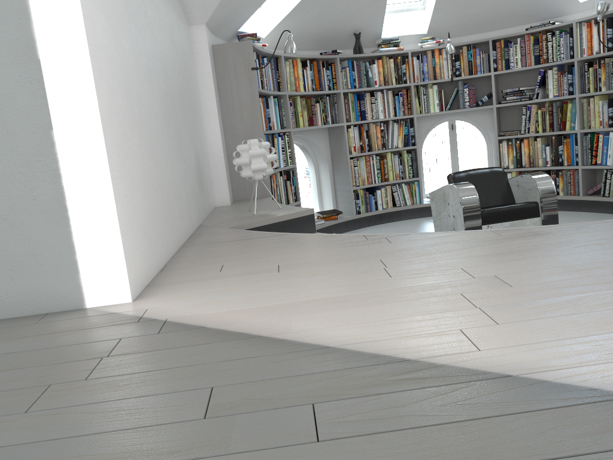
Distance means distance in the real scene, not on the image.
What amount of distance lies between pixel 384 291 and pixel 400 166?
5.05 metres

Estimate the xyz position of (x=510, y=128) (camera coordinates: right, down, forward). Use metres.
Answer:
(2.52, -1.05, 6.53)

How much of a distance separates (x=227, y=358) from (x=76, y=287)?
854 mm

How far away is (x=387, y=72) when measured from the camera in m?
6.39

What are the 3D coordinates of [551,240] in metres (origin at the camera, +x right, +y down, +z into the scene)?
(0.95, 0.10, 2.06)

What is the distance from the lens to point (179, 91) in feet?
11.3

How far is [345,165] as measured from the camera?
6344 millimetres

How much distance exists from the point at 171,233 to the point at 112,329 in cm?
108

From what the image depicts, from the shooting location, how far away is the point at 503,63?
6188 mm

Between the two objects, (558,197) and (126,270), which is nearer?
(126,270)

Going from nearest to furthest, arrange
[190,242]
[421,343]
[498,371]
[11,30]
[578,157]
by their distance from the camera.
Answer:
[498,371] < [421,343] < [11,30] < [190,242] < [578,157]

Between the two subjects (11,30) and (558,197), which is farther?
(558,197)

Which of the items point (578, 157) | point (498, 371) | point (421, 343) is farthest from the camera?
point (578, 157)

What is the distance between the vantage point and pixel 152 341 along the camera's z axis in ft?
4.87

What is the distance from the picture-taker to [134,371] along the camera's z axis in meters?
1.29

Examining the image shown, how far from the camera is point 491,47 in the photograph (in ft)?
20.3

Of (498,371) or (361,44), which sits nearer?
(498,371)

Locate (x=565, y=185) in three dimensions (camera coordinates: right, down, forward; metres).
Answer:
(2.93, -0.33, 6.01)

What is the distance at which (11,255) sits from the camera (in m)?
1.85

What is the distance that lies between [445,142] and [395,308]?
31.3m

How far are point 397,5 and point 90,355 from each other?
6028 mm

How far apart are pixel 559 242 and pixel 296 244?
3.76ft

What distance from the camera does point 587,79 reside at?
564 centimetres
